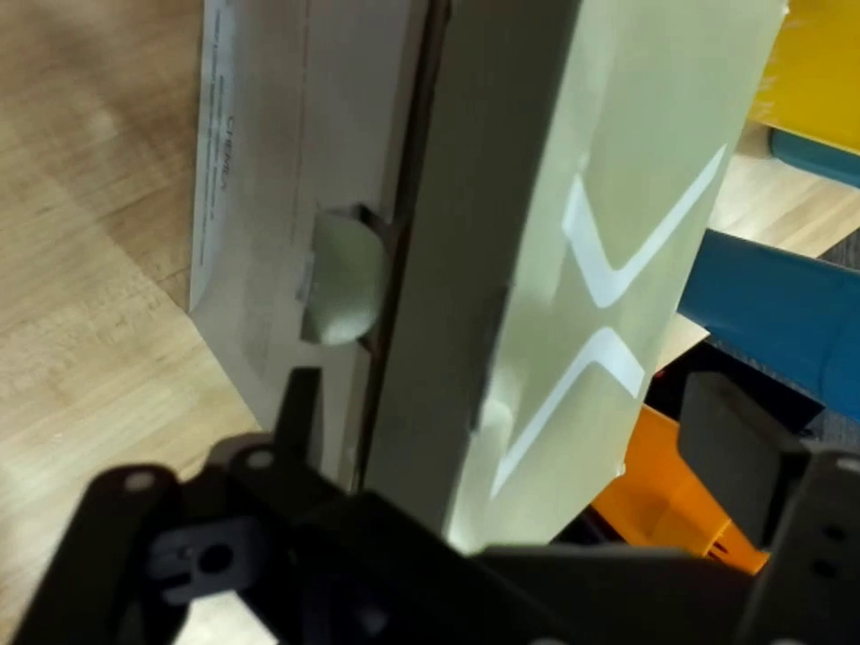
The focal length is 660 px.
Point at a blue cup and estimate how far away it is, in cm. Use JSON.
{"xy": [822, 331], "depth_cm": 38.5}
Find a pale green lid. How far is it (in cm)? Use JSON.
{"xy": [615, 225], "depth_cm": 14.4}
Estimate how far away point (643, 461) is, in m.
0.38
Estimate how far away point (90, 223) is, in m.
0.26
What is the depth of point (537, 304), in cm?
12.9
